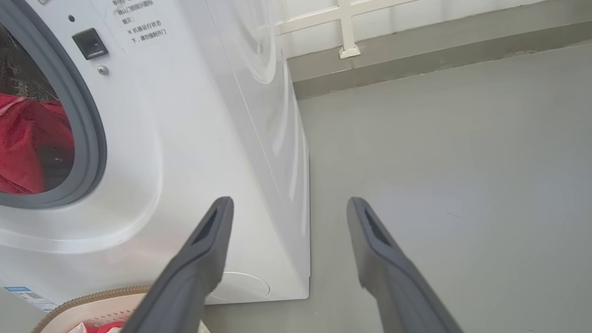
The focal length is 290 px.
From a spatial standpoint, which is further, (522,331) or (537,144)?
(537,144)

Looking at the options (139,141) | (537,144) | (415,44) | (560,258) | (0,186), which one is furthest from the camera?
(415,44)

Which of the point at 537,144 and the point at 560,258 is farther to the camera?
the point at 537,144

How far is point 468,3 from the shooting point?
3.087 feet

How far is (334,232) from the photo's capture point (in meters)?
0.547

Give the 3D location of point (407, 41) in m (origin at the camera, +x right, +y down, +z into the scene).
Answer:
(0.357, -0.403, 0.931)

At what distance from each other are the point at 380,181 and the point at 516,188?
0.231 meters

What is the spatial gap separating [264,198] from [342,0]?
757 mm

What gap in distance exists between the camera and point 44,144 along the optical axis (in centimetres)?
36.0

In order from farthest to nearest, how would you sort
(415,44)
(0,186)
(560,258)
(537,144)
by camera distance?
(415,44) → (537,144) → (560,258) → (0,186)

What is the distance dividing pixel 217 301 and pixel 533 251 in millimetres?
490

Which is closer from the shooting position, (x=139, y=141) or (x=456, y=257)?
(x=139, y=141)

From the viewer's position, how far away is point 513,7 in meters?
0.942

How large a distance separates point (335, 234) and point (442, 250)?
176 mm

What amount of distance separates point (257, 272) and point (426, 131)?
20.44 inches

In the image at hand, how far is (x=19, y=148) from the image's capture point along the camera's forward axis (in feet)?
1.172

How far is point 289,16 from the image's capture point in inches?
34.69

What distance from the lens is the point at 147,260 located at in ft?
1.288

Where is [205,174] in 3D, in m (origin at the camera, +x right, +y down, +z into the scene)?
(-0.089, 0.007, 0.280)

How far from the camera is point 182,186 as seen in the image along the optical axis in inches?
11.52

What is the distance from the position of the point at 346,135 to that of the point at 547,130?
41.4 centimetres

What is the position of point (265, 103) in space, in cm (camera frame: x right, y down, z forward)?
(-3.9, -8.0, 35.8)

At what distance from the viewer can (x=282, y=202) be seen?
372mm
